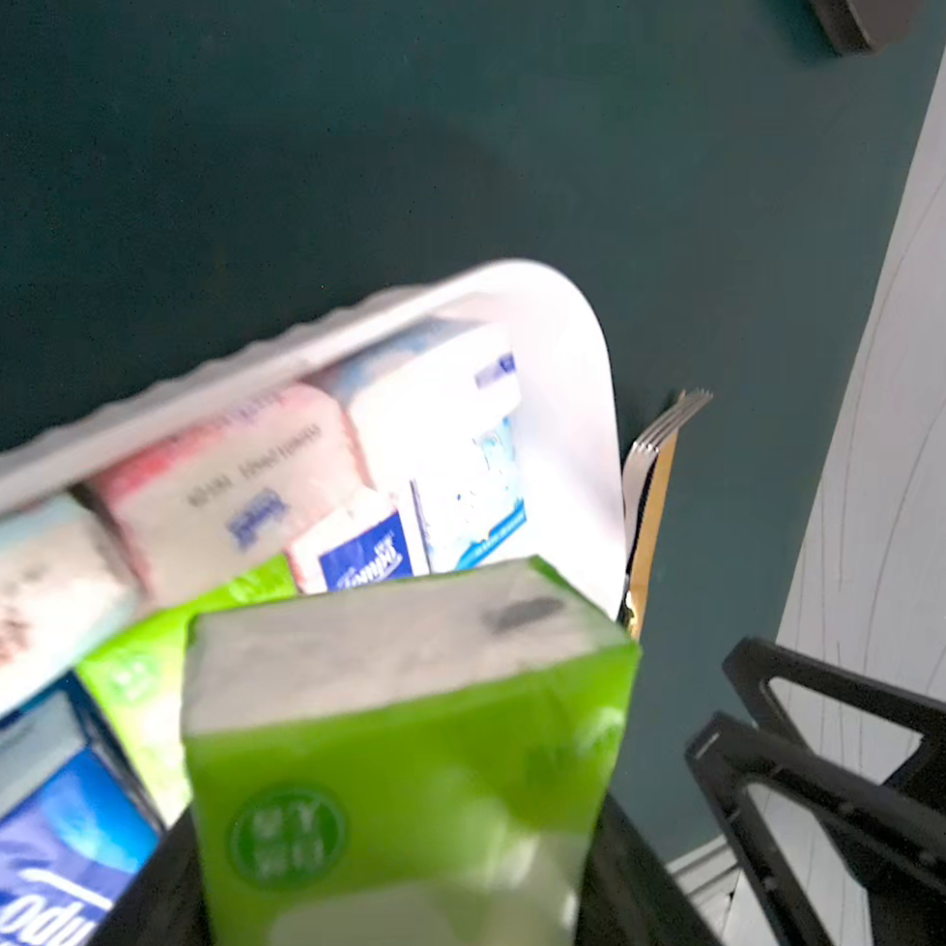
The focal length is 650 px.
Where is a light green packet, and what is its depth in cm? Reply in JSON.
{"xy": [389, 743], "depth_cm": 6.3}
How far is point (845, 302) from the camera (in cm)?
44.8
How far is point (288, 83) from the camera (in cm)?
19.7
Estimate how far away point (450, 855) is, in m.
0.069
